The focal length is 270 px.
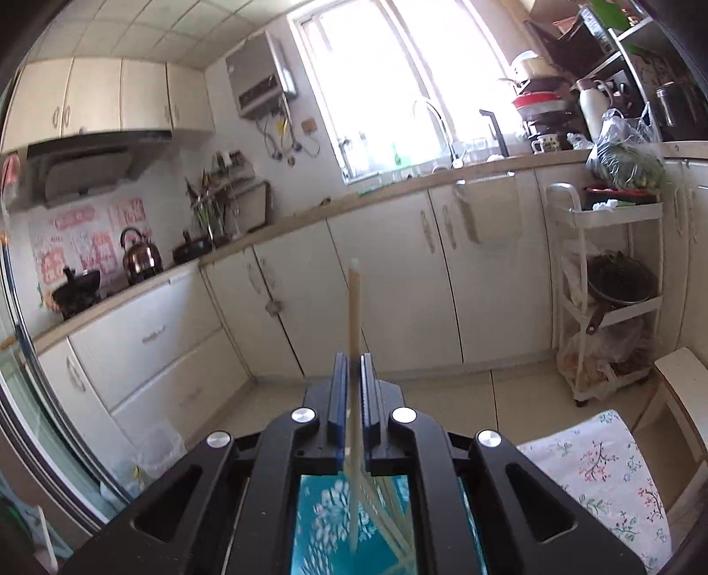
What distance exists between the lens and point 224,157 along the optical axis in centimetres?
143.5

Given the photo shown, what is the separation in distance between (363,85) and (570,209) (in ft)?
4.25

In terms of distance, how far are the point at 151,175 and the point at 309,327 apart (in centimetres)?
155.9

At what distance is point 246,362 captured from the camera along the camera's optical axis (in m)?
1.40

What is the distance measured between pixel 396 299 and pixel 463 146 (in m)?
0.89

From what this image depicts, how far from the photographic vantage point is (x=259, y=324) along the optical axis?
125.3 centimetres

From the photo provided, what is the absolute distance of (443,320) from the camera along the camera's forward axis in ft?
3.12

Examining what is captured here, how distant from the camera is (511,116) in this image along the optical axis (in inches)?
40.02

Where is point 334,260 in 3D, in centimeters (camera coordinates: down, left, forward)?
(-13.4, 7.8, 100.1)

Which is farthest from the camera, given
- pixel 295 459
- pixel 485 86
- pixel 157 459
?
pixel 485 86

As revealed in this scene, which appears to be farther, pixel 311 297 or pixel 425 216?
pixel 311 297

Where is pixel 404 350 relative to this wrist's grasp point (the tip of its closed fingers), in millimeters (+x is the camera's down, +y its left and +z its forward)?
(176, -193, 922)

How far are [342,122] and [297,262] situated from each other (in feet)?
2.94

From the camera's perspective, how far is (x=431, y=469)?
0.06m

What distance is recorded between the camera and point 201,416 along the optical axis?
41.39 inches

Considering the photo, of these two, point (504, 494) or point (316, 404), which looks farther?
point (316, 404)

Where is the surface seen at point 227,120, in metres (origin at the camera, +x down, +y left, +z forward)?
(-1.193, 0.865, 1.406)

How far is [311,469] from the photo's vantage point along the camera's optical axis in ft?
0.22

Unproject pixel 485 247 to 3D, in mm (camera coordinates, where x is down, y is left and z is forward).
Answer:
(-161, -421, 802)

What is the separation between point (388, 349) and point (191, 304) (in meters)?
0.93

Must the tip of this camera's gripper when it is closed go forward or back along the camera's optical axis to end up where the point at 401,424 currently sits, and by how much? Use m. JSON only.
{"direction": "back", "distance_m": 0.055}

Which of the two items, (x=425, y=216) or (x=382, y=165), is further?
(x=382, y=165)

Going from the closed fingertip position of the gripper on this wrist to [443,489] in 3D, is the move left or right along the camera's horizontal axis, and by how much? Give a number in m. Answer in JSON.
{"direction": "right", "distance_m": 0.019}

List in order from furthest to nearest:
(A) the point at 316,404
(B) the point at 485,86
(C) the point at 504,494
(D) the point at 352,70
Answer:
1. (D) the point at 352,70
2. (B) the point at 485,86
3. (A) the point at 316,404
4. (C) the point at 504,494

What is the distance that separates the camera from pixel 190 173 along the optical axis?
1.53 meters

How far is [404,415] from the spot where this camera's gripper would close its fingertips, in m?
0.05

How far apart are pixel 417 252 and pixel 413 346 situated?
37.3 cm
